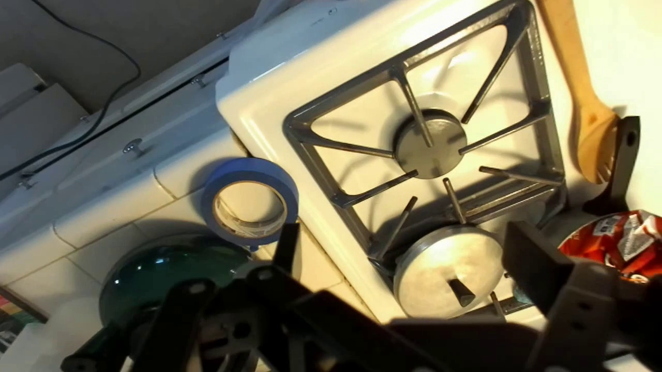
The dark green kettle at 171,268 has a depth from the camera of 0.41 m.
In terms of distance to the camera, between the spot at 287,253 and the silver lid at 445,274 the larger belongs to the silver lid at 445,274.
The depth of the spot at 490,288 is 0.52 m.
The spot at 535,27 lies at roughly 0.36 m from the camera.
